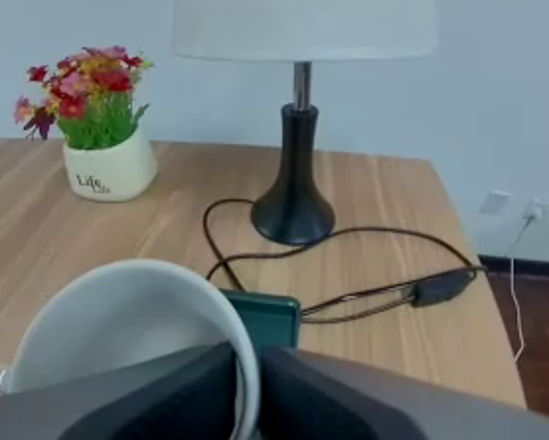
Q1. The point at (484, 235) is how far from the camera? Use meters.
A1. Estimated at 1.078 meters.

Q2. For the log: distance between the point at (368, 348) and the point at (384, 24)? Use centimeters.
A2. About 23.5 centimeters apart.

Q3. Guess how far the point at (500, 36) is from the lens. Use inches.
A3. It's roughly 25.6 inches from the lens.

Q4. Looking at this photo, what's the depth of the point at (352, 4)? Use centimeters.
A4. The depth is 13.3 centimeters.

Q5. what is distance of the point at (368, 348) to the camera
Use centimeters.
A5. Maybe 23.8 centimeters.

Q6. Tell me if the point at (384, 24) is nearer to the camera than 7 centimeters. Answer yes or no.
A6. no

